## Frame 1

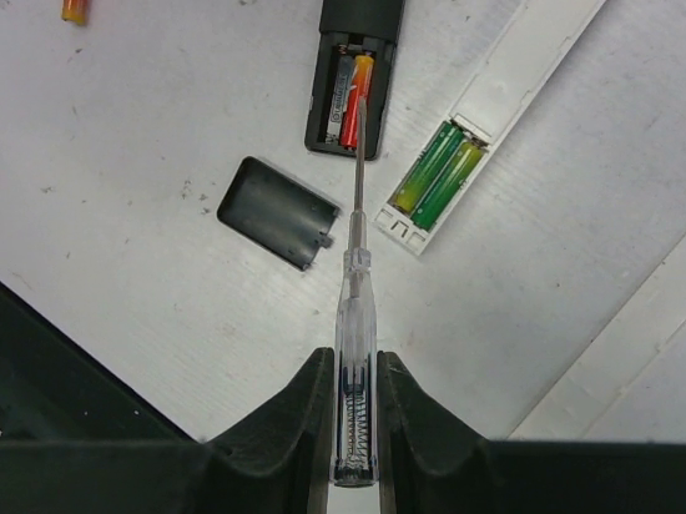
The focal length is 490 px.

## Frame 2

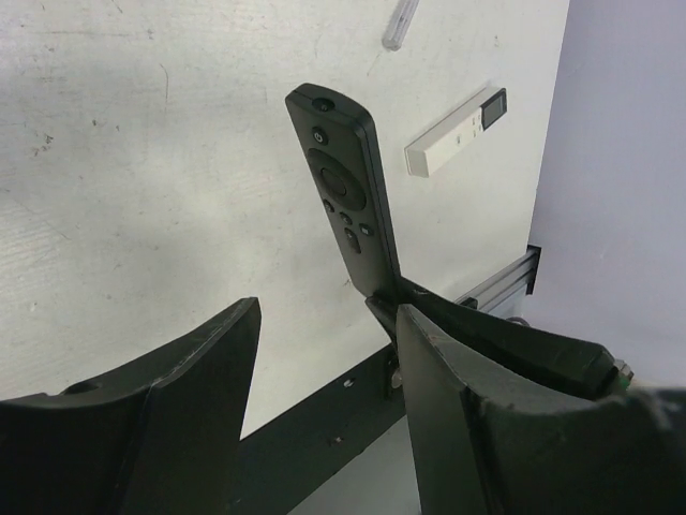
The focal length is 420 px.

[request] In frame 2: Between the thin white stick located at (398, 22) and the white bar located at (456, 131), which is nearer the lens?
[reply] the thin white stick
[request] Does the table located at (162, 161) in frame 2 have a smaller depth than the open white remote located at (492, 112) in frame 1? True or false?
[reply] false
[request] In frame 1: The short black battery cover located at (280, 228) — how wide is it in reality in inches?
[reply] 1.5 in
